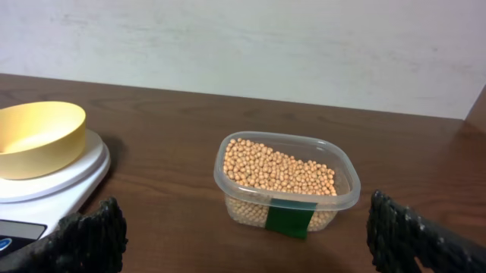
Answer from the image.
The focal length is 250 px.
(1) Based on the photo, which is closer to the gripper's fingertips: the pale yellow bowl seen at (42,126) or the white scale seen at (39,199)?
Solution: the white scale
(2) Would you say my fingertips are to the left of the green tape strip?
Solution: yes
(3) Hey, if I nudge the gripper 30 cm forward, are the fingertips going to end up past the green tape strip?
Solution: yes
